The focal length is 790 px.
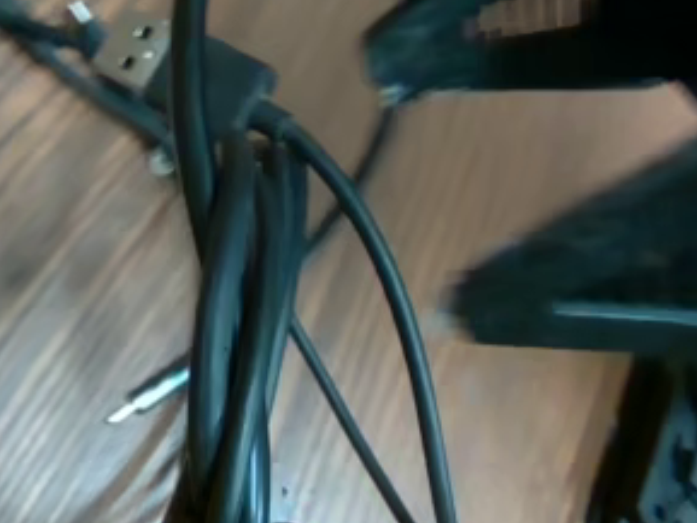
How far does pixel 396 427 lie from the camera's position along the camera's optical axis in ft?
1.07

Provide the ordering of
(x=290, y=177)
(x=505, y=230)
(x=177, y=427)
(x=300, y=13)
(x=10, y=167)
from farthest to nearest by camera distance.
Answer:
(x=505, y=230)
(x=300, y=13)
(x=177, y=427)
(x=10, y=167)
(x=290, y=177)

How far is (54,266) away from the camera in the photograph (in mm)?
234

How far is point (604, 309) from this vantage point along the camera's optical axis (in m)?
0.13

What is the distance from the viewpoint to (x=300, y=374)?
0.29 m

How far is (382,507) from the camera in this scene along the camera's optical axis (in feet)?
1.04

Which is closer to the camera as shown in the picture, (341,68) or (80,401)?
(80,401)

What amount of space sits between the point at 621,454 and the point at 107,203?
30.1cm

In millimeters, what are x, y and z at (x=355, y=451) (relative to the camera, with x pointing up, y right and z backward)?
(-75, 2, -311)

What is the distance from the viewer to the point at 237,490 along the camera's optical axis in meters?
0.09

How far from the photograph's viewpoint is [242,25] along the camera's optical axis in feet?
0.95

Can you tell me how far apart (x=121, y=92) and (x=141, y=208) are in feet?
0.13

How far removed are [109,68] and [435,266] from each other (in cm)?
16.5

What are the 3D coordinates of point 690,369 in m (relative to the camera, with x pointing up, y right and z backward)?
(-0.056, 0.174, -0.426)

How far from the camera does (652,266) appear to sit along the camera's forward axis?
0.438 feet

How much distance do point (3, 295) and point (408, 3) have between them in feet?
0.46

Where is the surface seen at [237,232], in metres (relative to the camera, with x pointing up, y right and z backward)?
(0.004, -0.015, -0.104)

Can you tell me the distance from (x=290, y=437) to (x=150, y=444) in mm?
58

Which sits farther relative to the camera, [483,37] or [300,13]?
[300,13]

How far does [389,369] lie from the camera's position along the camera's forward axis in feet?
1.07

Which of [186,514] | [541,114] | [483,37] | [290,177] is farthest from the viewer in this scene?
[541,114]

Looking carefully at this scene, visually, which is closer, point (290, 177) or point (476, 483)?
point (290, 177)

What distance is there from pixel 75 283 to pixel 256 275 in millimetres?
152
